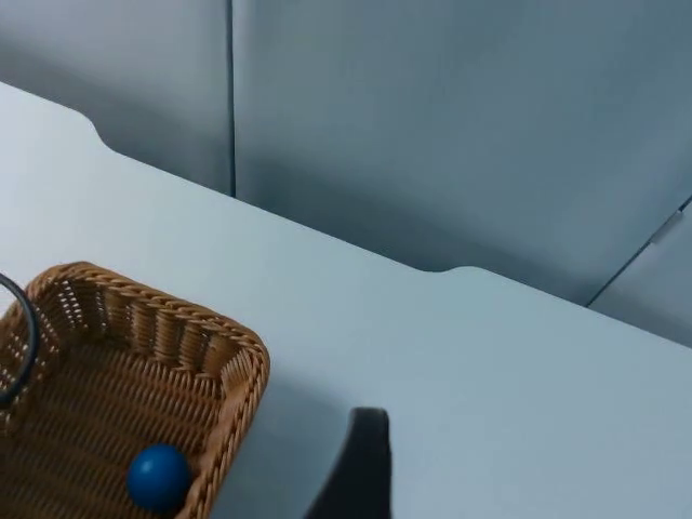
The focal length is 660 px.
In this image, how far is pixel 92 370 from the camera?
0.54 metres

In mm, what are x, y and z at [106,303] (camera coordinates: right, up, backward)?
(-189, -20, -525)

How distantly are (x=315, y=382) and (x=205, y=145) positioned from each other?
12.37 inches

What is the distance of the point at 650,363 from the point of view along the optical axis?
0.63 meters

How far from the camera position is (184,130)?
0.73 meters

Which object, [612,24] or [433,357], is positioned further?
[433,357]

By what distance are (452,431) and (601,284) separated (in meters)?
0.24

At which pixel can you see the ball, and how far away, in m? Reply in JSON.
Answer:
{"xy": [160, 476], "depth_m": 0.472}

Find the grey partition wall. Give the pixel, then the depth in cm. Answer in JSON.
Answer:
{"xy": [454, 131], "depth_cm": 58.7}

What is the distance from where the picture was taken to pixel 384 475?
0.307 ft

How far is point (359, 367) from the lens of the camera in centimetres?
58.7

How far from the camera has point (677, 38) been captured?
1.478ft

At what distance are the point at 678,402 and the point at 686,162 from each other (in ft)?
0.75

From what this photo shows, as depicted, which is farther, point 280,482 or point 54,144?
point 54,144

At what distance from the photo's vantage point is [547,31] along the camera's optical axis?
0.48 metres

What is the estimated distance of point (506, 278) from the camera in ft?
2.17

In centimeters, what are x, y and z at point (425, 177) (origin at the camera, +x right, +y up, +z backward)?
(7.9, 9.9, -64.7)

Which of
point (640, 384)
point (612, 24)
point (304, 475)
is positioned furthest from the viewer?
point (640, 384)

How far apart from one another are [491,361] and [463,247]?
0.489 ft
